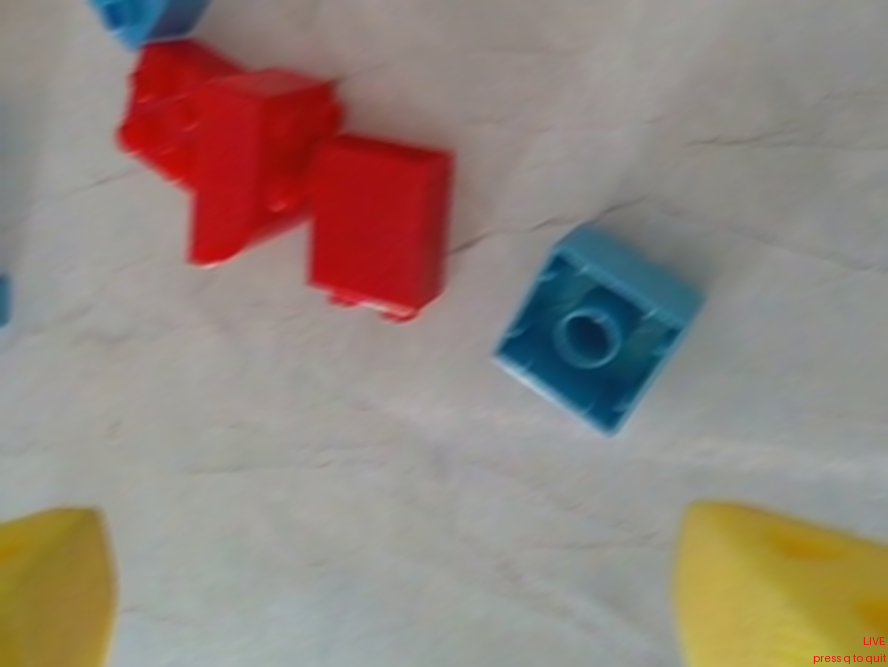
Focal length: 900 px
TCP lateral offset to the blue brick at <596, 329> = right 46 millimetres
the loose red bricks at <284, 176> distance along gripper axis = 133 millimetres
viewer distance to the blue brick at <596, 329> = 195 millimetres
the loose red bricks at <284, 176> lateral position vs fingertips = left 24 millimetres
